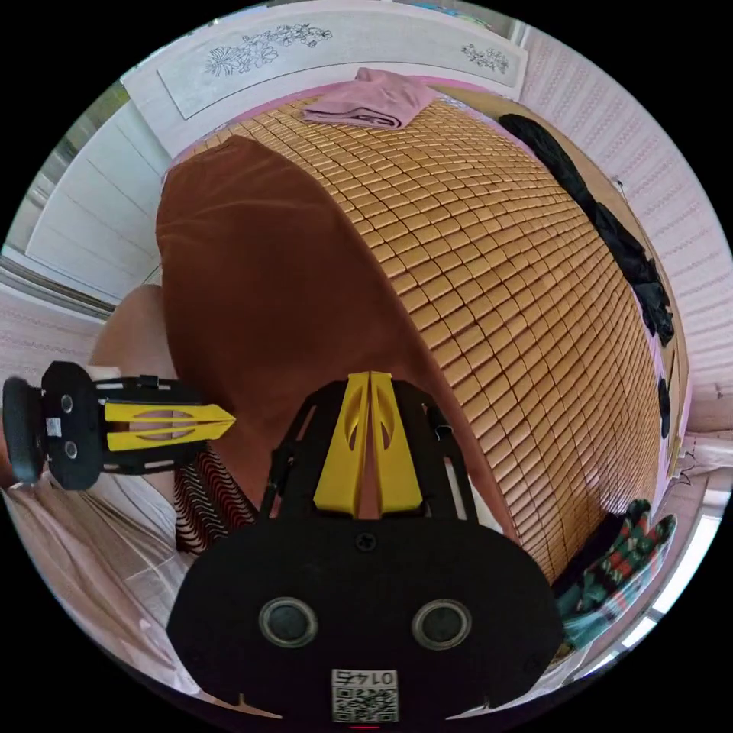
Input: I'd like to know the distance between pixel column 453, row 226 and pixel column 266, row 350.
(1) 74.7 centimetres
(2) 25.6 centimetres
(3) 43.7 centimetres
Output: 2
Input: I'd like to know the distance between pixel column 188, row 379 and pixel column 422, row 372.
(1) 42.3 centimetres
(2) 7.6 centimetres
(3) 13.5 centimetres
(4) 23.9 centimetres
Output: 4
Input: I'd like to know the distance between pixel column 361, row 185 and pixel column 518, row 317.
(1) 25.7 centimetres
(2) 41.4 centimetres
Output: 1
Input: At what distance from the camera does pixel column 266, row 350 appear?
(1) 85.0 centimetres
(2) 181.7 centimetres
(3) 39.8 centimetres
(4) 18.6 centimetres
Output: 4
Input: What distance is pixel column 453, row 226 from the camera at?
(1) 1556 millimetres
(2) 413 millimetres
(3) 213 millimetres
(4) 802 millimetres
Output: 3
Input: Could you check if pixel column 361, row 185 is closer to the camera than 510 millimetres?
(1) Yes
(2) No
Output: 1
